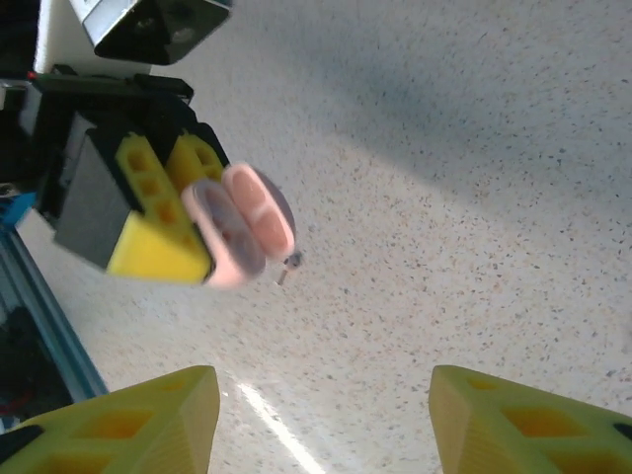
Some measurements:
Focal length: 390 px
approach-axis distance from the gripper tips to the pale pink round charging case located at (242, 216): 4 inches.
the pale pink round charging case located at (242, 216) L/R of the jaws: Left.
